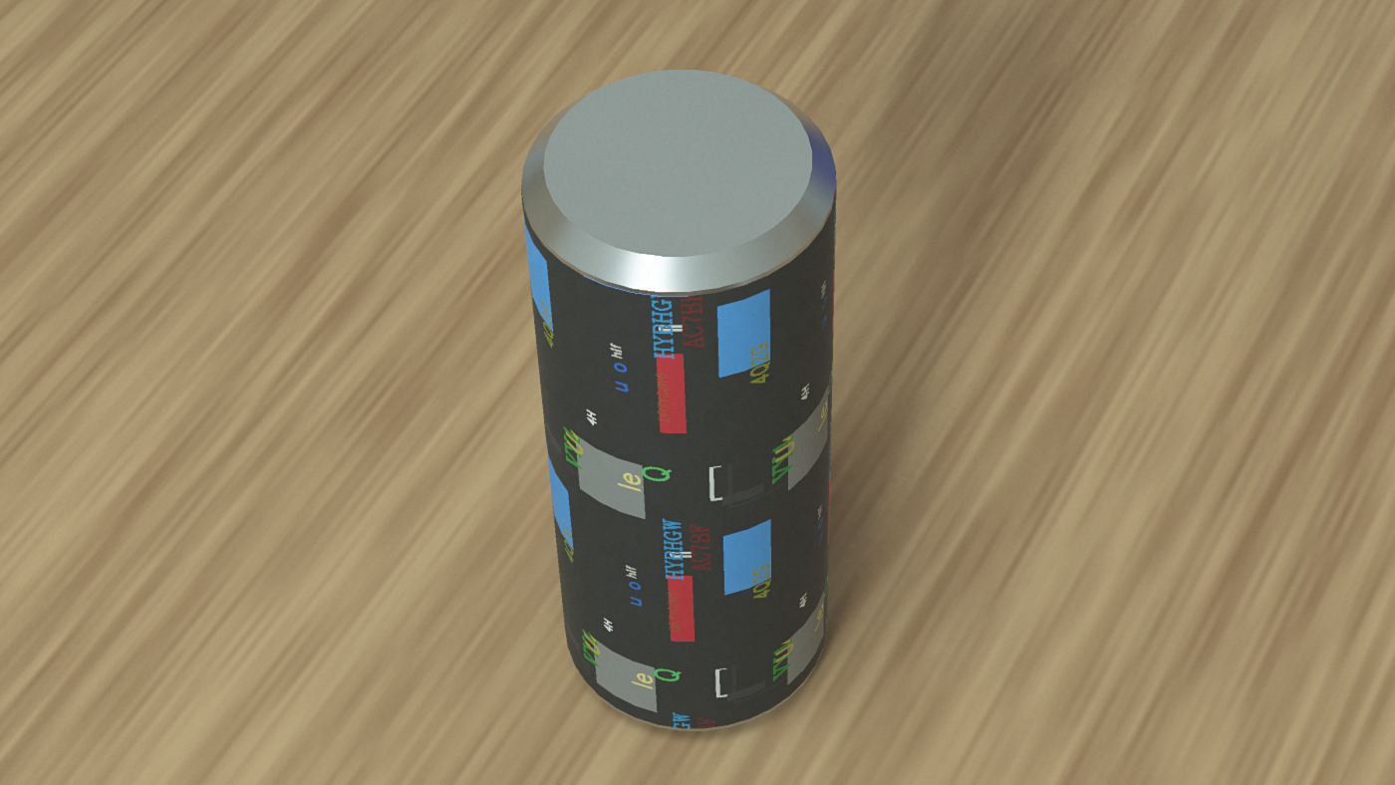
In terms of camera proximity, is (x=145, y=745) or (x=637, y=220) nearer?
(x=637, y=220)

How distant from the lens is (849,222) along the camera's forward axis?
0.635m

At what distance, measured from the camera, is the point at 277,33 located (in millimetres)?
683

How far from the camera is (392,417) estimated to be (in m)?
0.599

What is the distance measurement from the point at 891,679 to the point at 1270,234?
0.505 ft

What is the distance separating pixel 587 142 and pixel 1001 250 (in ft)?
0.621

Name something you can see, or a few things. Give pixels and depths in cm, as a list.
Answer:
- can [687, 390]: 46.1 cm

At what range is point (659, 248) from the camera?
444 mm

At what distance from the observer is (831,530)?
575 millimetres

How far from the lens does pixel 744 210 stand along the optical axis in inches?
17.69

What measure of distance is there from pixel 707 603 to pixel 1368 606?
0.145 metres

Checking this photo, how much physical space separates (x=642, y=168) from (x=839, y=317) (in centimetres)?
16.5

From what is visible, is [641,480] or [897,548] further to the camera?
[897,548]

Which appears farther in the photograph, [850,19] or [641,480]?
[850,19]

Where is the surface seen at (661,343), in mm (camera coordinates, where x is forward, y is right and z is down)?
(453, -6, -8)

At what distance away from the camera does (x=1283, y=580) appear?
564 mm

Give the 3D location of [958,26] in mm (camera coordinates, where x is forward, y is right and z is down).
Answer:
(679, 65, -91)

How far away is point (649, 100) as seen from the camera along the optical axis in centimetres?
46.7
